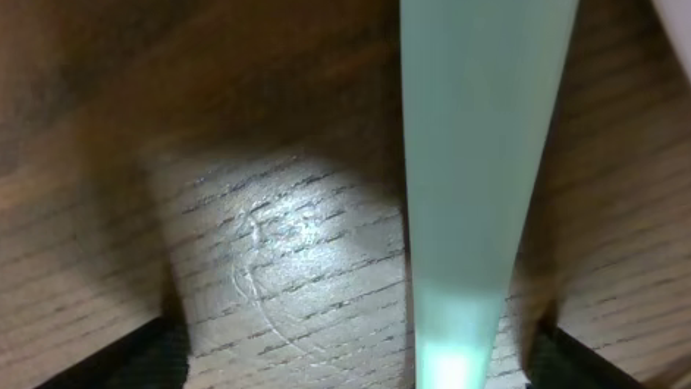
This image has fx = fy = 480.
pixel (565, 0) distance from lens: 0.06 meters.
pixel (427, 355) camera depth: 0.09 meters.
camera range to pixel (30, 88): 0.07 meters.
